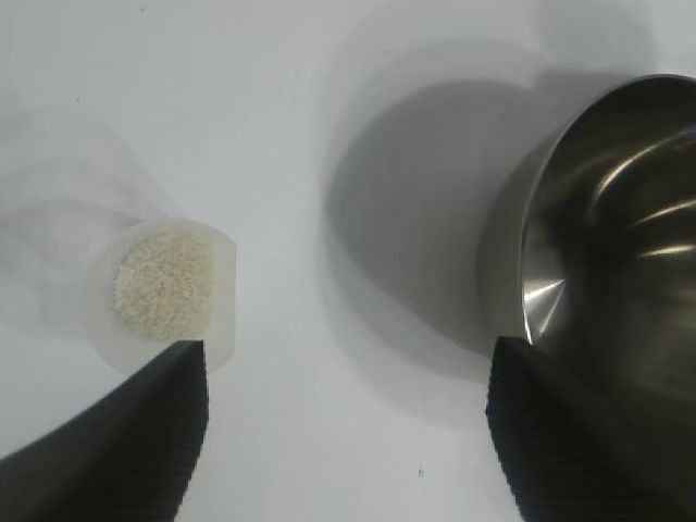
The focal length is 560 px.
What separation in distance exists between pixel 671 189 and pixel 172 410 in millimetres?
348

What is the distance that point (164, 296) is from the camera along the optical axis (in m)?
0.297

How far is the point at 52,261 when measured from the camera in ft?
0.963

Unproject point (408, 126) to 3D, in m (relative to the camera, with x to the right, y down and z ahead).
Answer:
(0.033, -0.075, 0.355)

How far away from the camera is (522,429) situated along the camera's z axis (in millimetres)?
105

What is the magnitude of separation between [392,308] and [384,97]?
132mm

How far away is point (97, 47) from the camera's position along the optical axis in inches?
12.00

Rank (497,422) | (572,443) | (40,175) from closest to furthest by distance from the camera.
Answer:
(572,443) → (497,422) → (40,175)

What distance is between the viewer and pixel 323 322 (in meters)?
0.333

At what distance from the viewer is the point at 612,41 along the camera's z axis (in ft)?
1.314

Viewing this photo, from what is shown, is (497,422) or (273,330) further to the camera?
(273,330)

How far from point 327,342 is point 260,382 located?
0.045 metres

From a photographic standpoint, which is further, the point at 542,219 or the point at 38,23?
the point at 542,219

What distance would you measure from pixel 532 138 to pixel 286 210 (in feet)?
0.571

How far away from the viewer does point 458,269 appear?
358 mm

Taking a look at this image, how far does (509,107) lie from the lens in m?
0.375

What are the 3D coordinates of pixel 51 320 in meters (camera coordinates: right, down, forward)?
(-0.157, 0.038, 0.292)

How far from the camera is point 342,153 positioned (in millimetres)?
342

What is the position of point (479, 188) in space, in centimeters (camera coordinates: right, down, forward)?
(8.1, -3.7, 36.6)

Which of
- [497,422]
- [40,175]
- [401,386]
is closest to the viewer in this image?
[497,422]

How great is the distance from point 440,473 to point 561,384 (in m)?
0.282

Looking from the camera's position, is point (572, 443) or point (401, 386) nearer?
point (572, 443)

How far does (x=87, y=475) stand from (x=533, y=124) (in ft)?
1.187
